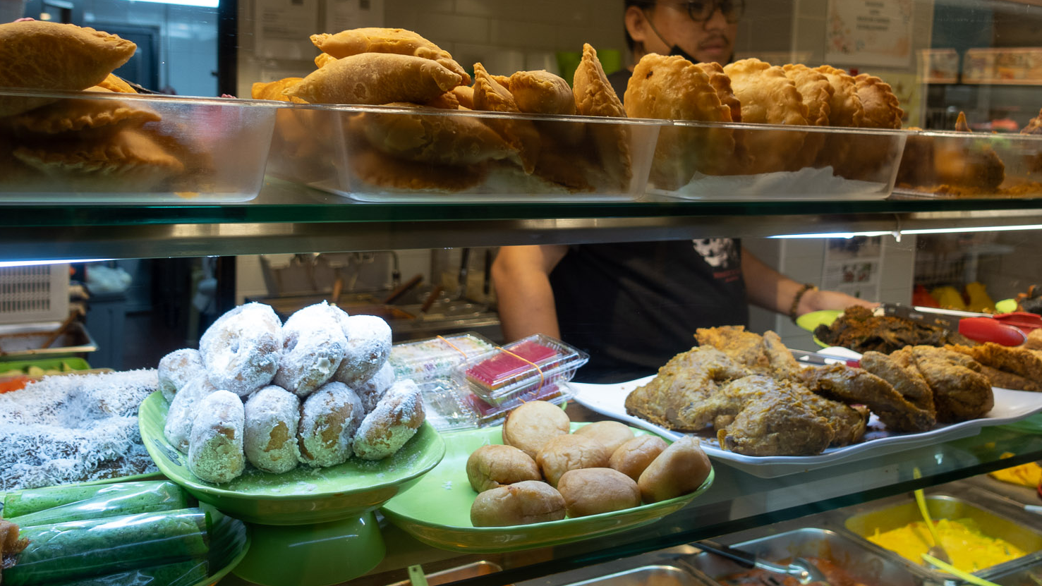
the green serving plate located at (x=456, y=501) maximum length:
214 mm.
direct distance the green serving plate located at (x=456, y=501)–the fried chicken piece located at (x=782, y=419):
262 mm.
